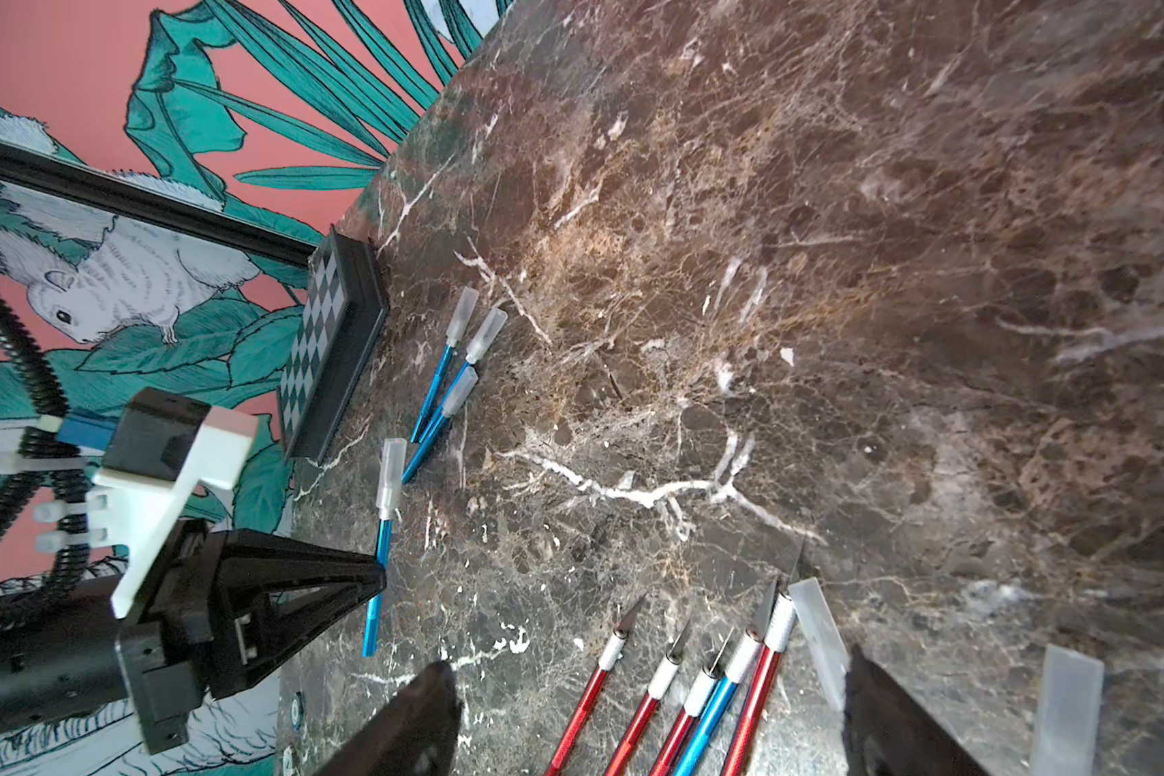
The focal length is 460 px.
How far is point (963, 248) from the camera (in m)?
0.154
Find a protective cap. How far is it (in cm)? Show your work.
Pixel: (495, 321)
Endpoints: (467, 363), (502, 310)
Size in the image = sqrt((502 - 467)**2 + (363 - 310)**2) = 64 px
Actual size ~ 4.7 cm
Distance = focal length * actual size / size in the image = 460 * 4.7 / 64 = 33.8 cm
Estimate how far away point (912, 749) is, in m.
0.070
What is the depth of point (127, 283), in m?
0.600
